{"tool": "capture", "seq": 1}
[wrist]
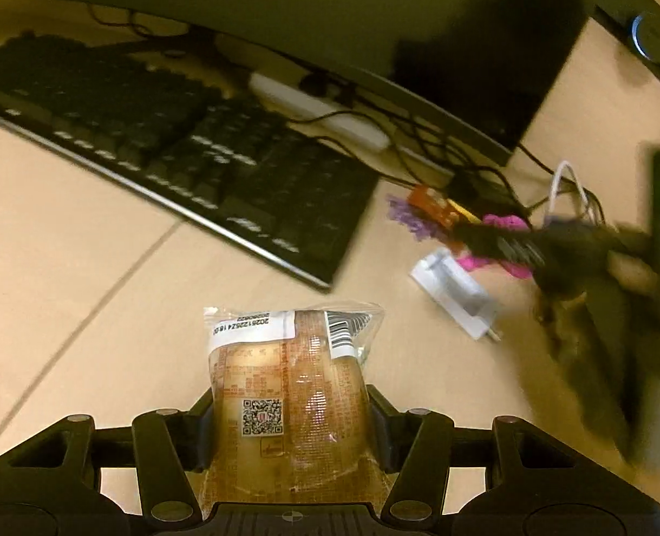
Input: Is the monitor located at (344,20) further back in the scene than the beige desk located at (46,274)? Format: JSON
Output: {"answer": true}
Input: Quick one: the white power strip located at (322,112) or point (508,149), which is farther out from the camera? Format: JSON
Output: {"answer": "white power strip located at (322,112)"}
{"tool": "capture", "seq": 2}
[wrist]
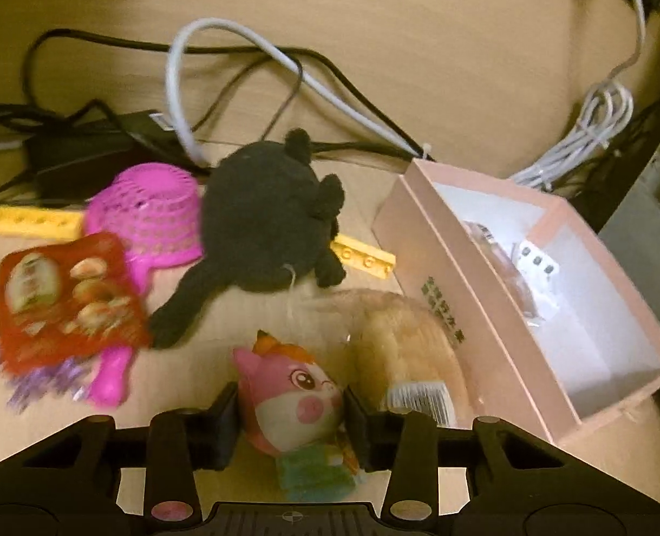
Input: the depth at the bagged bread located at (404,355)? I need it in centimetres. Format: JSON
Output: {"answer_cm": 17.6}
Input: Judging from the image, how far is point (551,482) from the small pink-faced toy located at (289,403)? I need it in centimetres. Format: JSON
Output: {"answer_cm": 8.1}
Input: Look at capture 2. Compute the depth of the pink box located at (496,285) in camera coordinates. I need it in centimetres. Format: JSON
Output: {"answer_cm": 19.6}
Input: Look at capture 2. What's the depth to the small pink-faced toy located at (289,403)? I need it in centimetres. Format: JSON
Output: {"answer_cm": 12.0}
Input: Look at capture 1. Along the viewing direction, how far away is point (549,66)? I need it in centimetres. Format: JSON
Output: {"answer_cm": 29.8}
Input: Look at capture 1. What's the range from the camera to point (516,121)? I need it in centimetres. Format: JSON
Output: {"answer_cm": 33.6}
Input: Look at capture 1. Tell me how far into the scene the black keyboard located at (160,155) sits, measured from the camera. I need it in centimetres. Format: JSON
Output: {"answer_cm": 26.5}
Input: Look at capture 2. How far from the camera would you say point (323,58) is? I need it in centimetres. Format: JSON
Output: {"answer_cm": 29.0}
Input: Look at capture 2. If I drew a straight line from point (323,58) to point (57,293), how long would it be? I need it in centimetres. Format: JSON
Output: {"answer_cm": 25.1}
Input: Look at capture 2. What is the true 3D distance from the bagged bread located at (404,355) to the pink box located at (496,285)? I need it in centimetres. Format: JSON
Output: {"answer_cm": 6.3}
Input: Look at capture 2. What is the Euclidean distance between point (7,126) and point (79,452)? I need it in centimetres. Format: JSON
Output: {"answer_cm": 31.0}
